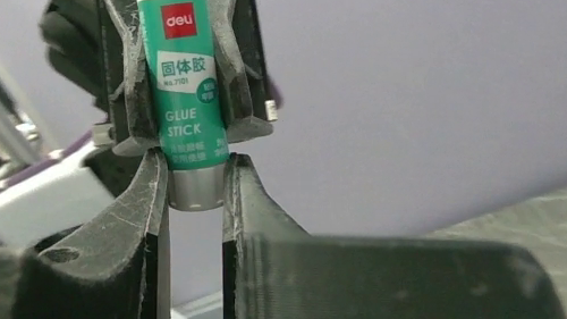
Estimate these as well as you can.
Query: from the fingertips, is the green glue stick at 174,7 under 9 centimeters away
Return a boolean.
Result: True
